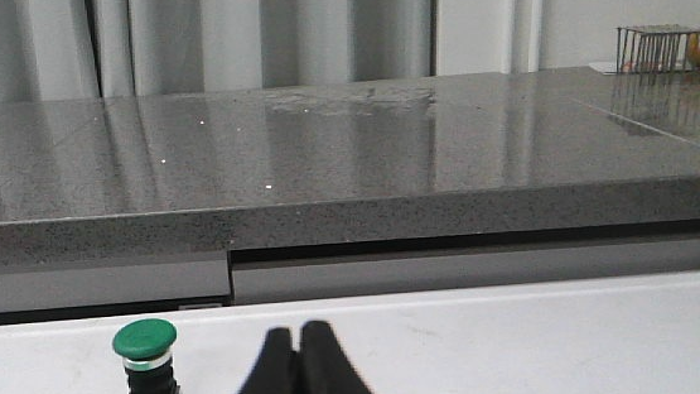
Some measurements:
For the green button near (143,339) to be kept by the crop, which half of the frame should be trimmed off, right or left? -> Right
If the gripper moves right in the camera's view, relative to the green button near (143,339) is it heading away from it or toward it? -> Away from it
